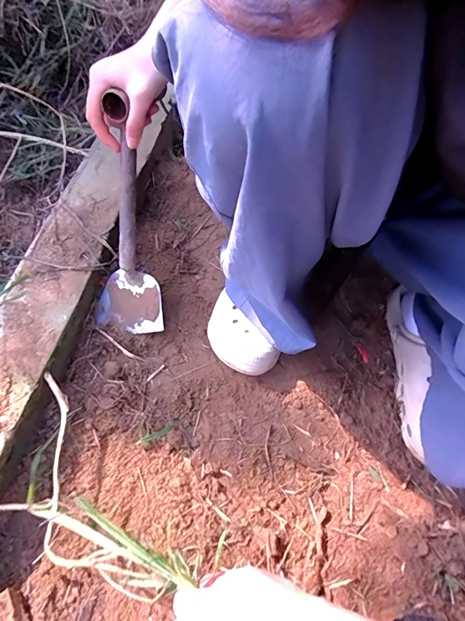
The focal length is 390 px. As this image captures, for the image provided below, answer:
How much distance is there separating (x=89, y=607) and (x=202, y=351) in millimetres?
289

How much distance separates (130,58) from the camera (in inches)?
15.58

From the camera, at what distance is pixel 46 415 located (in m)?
0.46

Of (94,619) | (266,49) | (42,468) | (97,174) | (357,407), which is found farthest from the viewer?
(97,174)

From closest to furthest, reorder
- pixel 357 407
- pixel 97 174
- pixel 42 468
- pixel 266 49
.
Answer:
pixel 266 49 → pixel 42 468 → pixel 357 407 → pixel 97 174

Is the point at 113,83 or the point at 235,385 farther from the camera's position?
the point at 235,385

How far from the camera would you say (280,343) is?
1.562 ft

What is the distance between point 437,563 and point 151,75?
58.6cm

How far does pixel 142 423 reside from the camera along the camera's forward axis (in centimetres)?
46.8

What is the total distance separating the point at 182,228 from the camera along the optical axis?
0.62 meters

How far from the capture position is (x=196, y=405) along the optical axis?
0.50 meters

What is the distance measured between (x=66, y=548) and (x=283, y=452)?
25.5 cm

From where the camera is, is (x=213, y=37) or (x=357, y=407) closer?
(x=213, y=37)

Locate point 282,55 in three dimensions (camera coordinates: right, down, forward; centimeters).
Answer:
(2.0, -10.3, 16.0)

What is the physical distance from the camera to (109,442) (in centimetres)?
47.0

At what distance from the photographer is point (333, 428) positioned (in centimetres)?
49.8

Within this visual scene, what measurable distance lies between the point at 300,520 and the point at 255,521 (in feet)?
0.17

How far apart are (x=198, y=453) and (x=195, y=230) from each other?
337 mm

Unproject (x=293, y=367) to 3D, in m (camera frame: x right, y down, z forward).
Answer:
(0.083, 0.076, 0.531)

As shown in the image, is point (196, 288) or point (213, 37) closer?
point (213, 37)

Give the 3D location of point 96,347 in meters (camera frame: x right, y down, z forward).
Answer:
(-0.174, 0.047, 0.504)

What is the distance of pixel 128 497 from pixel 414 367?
372mm

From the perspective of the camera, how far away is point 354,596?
40.1 centimetres
